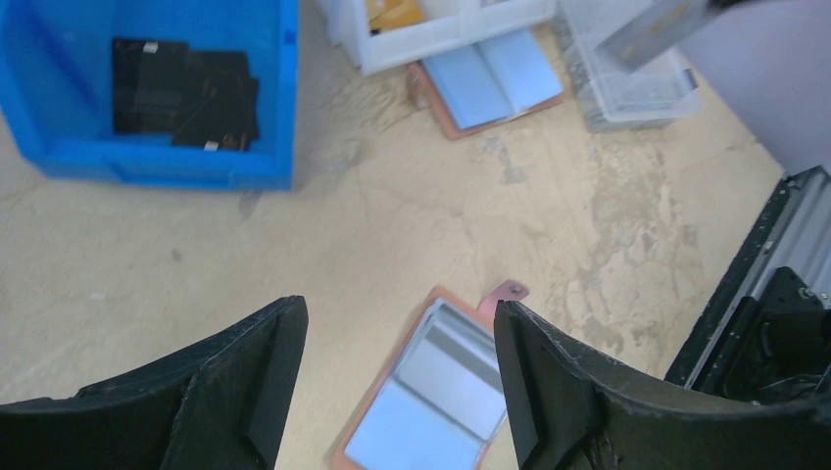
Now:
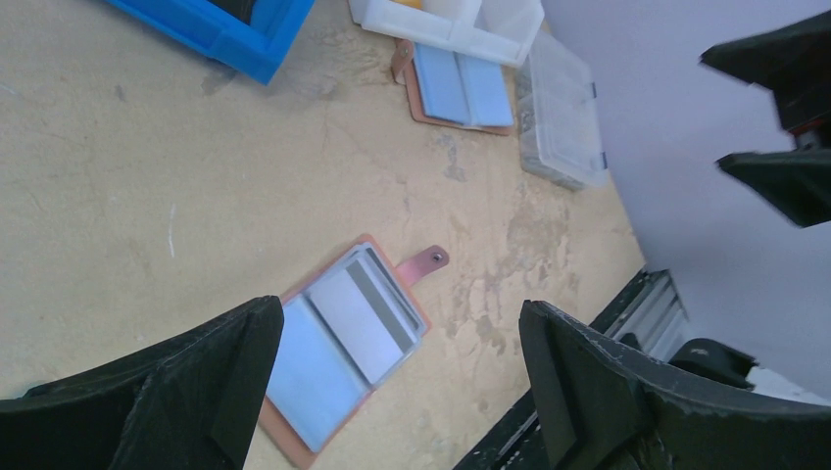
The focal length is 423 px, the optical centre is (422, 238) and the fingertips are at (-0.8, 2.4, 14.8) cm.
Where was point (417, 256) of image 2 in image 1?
[495, 291]
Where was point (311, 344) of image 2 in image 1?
[414, 420]
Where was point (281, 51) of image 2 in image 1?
[286, 159]
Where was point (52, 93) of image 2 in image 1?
[128, 283]
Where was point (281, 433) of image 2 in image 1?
out of view
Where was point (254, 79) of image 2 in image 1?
[277, 189]
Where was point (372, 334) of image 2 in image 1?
[471, 391]
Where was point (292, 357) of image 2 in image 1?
[401, 440]
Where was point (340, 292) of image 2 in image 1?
[427, 362]
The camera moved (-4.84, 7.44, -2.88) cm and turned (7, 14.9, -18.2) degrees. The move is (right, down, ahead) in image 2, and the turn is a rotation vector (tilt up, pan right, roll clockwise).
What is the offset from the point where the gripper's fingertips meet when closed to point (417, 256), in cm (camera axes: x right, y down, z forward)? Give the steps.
In image 1: (495, 291)
Lens distortion: small
Without the rotation = (495, 291) rotated by (-7, -14.9, 18.2) degrees = (357, 347)
Disparity in y = 347 - 256 = 91 px
Pixels from centre = 347 - 238 = 109 px
Depth = (focal length * move down - pixels from centre * move ahead) / disparity = (423 * 7.44 - 109 * (-2.88)) / 91 = (3147.12 - (-313.92)) / 91 = 3461.04 / 91 = 38.0 cm
Right of the camera = (x - centre x) * depth / focal length = (417 - 422) * 38.0 / 423 = -0.4 cm
Down from the camera = (y - centre y) * depth / focal length = (256 - 238) * 38.0 / 423 = 1.6 cm
Offset = (right, down, depth) - fingertips = (-0.4, 1.6, 38.0) - (-0.8, 2.4, 14.8) = (0.4, -0.8, 23.2) cm
Would the fingertips close on that exact spot? no
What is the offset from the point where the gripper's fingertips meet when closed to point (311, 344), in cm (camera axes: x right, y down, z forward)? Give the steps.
In image 1: (414, 420)
Lens distortion: small
Without the rotation = (414, 420) rotated by (-7, -14.9, 18.2) degrees = (224, 466)
Disparity in y = 466 - 344 = 122 px
Pixels from centre = 466 - 238 = 228 px
Depth = (focal length * move down - pixels from centre * move ahead) / disparity = (423 * 7.44 - 228 * (-2.88)) / 122 = (3147.12 - (-656.64)) / 122 = 3803.76 / 122 = 31.2 cm
Right of the camera = (x - centre x) * depth / focal length = (311 - 422) * 31.2 / 423 = -8.2 cm
Down from the camera = (y - centre y) * depth / focal length = (344 - 238) * 31.2 / 423 = 7.8 cm
Offset = (right, down, depth) - fingertips = (-8.2, 7.8, 31.2) - (-0.8, 2.4, 14.8) = (-7.4, 5.4, 16.4) cm
Would the fingertips close on that exact spot? no
